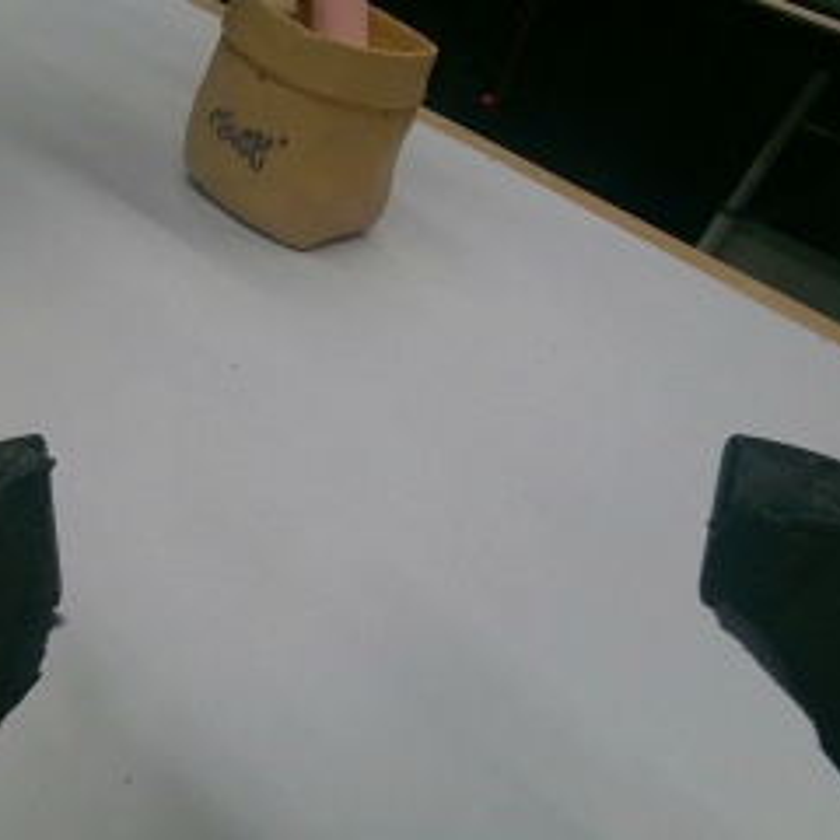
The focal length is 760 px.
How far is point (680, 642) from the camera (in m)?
0.190
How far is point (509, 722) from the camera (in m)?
0.160
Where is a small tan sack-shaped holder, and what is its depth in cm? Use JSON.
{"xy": [306, 99], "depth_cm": 26.0}
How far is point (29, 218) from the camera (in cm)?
26.1
